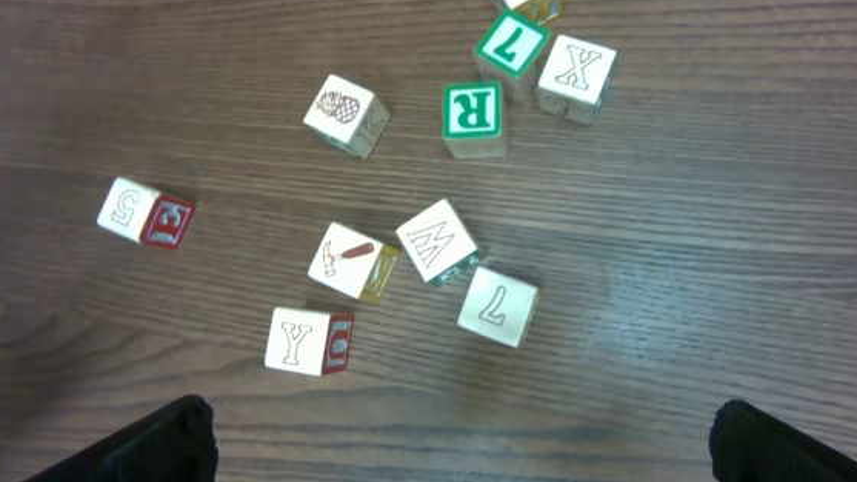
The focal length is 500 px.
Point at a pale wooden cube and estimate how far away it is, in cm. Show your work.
Location: (579, 68)
Edges: (563, 115), (588, 42)
Span in pixels = √((588 - 563)² + (115 - 42)²) = 77 px
True span ≈ 3.7 cm
Distance from the camera = focal length · true span / span in pixels = 500 · 3.7 / 77 = 24.0 cm
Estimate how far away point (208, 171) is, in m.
0.306
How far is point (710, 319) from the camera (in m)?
0.242
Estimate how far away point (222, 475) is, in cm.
27.0
